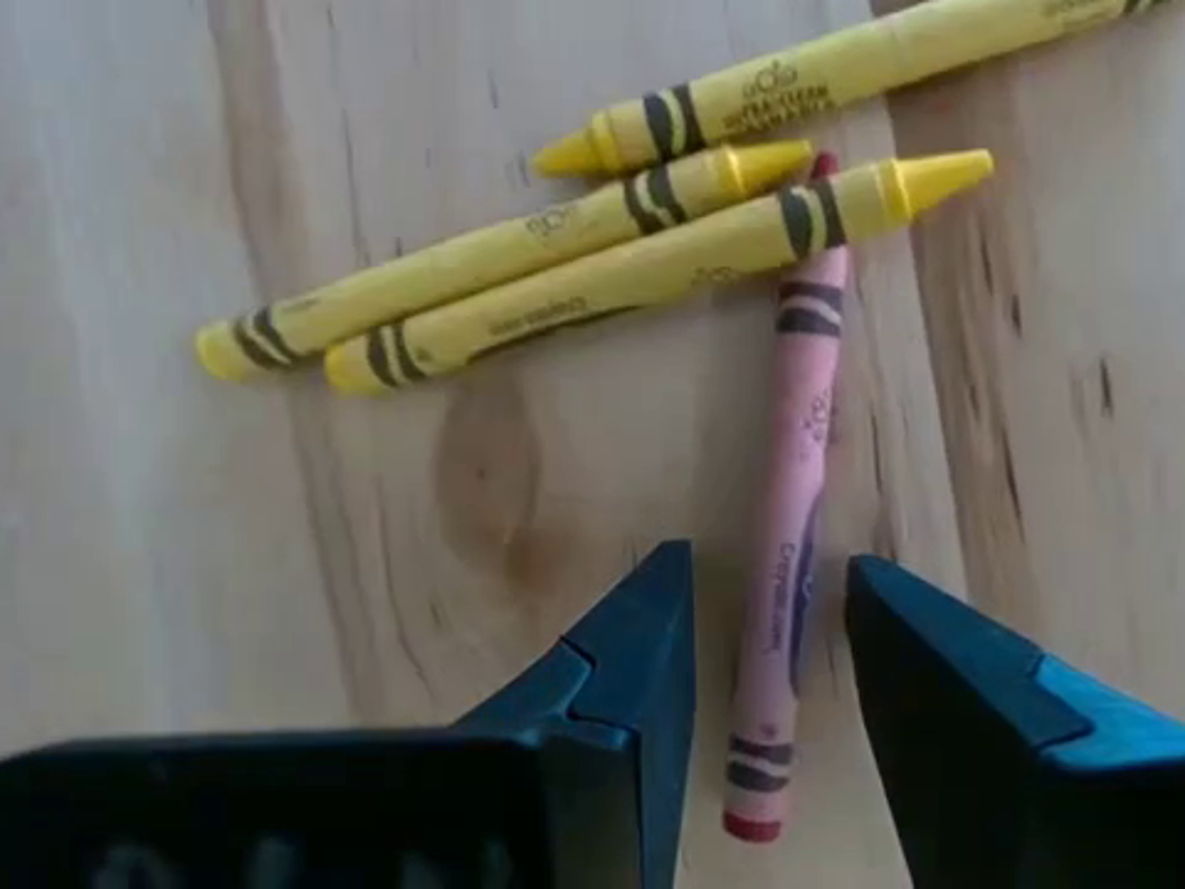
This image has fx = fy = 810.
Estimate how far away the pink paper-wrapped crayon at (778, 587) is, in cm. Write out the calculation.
True size ≈ 7.9 cm
Edge pixels: (749, 839), (818, 256)
Size in the image = √((818 - 749)² + (839 - 256)²) = 587 px
Distance = focal length · true size / size in the image = 810 · 7.9 / 587 = 10.9 cm
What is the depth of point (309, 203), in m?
0.121
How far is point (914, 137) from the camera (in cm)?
10.7
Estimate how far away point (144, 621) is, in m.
0.128
